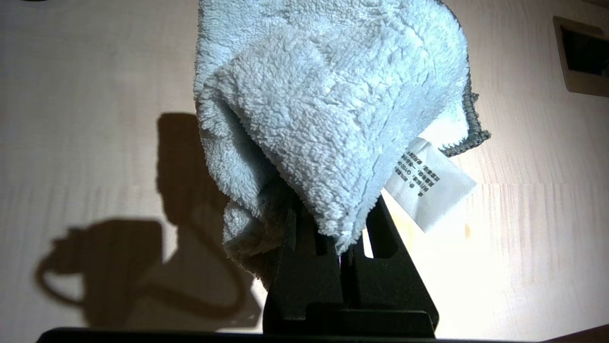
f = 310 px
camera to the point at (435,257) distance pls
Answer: 35.3 cm.
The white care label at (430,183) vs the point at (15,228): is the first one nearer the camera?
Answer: Yes.
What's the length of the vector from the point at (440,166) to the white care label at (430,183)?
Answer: 0.7 cm.
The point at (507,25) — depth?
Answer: 46.5 cm.
